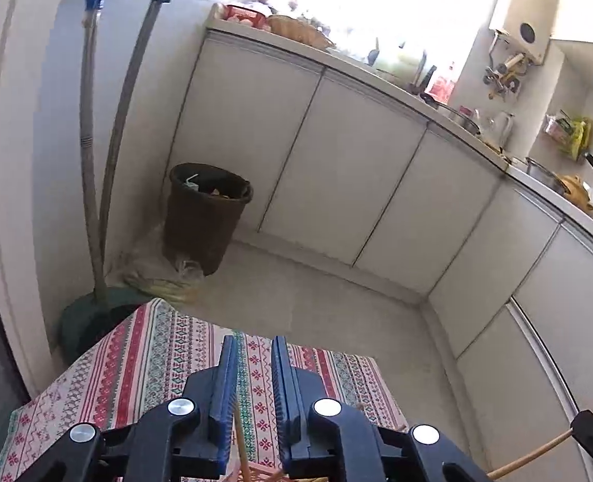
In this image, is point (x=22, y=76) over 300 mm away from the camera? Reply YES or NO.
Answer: NO.
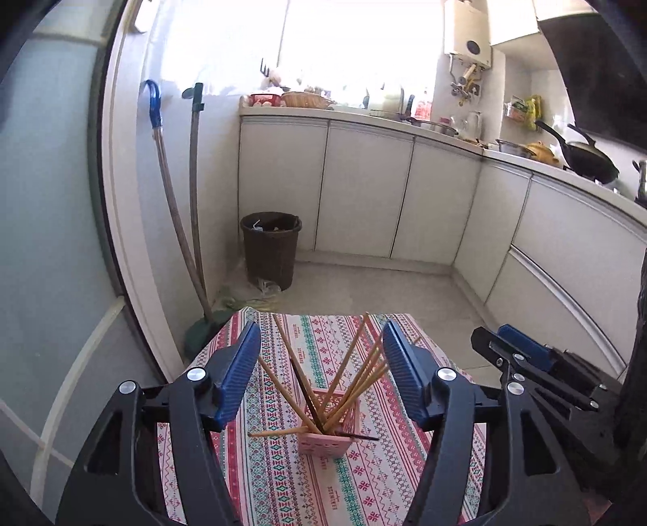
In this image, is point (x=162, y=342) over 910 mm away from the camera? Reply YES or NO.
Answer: NO.
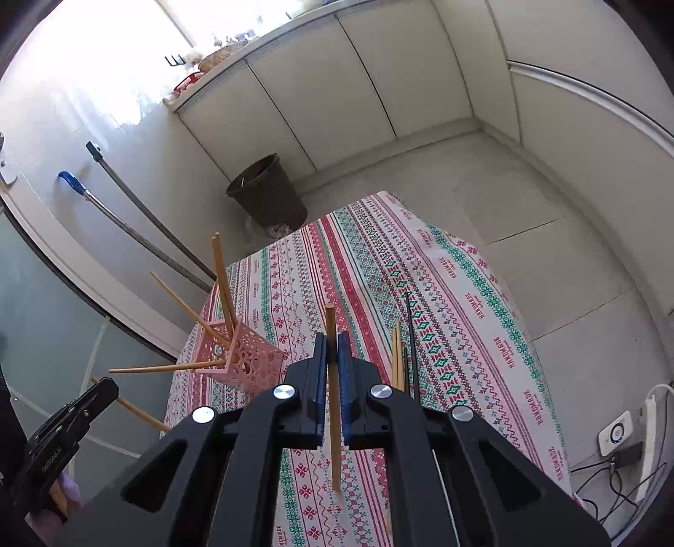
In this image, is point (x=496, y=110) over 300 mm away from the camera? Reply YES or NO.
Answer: YES.
